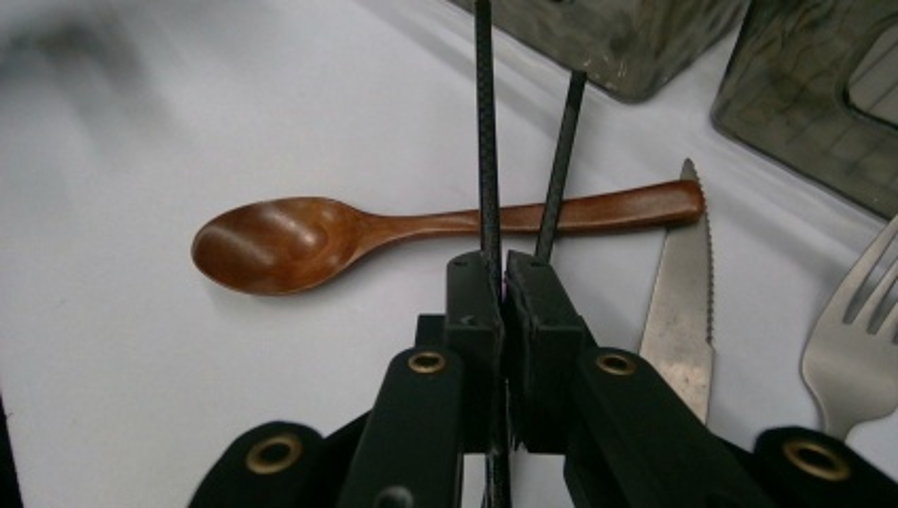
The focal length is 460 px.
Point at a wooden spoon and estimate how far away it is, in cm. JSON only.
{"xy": [276, 246], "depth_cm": 17.2}
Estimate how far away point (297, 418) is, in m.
0.153
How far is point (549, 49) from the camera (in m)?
0.198
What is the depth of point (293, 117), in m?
0.223
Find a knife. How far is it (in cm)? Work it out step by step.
Location: (678, 350)
Endpoints: (649, 315), (710, 315)
Size in the image = 710 - 649 = 61 px
Physical size ≈ 1.8 cm
Distance from the camera = focal length * physical size / size in the image = 460 * 1.8 / 61 = 13.6 cm
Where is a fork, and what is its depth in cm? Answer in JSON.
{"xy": [850, 358], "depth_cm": 12.5}
